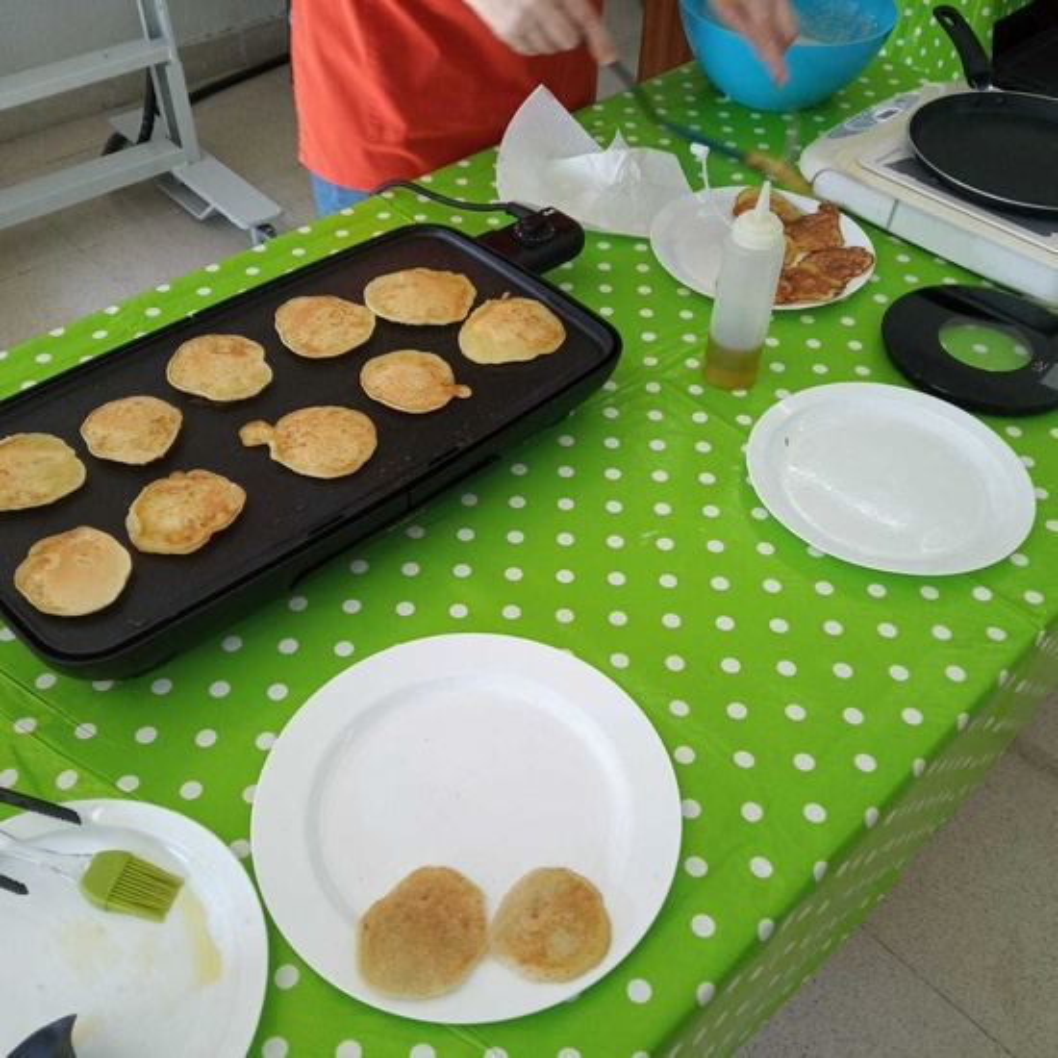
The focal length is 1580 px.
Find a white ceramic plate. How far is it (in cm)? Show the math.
Position in the image: (464, 805)
Edge pixels: (252, 831), (672, 774)
Apparent size = sqrt((672 - 252)**2 + (831 - 774)**2) = 424 px
Physical size ~ 29.3 cm
Depth = focal length * physical size / apparent size = 1580 * 29.3 / 424 = 109.2 cm
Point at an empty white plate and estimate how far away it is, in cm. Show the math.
Position in the image: (889, 479)
Edge pixels: (751, 441), (1032, 518)
Apparent size = sqrt((1032 - 751)**2 + (518 - 441)**2) = 291 px
Physical size ~ 24.1 cm
Depth = focal length * physical size / apparent size = 1580 * 24.1 / 291 = 130.9 cm
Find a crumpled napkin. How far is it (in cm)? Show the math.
Position in the image: (583, 172)
Edge pixels: (503, 141), (691, 193)
Apparent size = sqrt((691 - 503)**2 + (193 - 141)**2) = 195 px
Physical size ~ 19.7 cm
Depth = focal length * physical size / apparent size = 1580 * 19.7 / 195 = 159.6 cm
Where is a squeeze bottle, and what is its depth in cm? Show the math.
Position in the image: (745, 295)
Edge pixels: (726, 387), (768, 183)
Apparent size = sqrt((768 - 726)**2 + (387 - 183)**2) = 208 px
Physical size ~ 17.4 cm
Depth = focal length * physical size / apparent size = 1580 * 17.4 / 208 = 132.2 cm
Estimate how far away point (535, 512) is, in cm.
128.0
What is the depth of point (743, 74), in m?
1.719
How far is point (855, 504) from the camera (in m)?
1.287
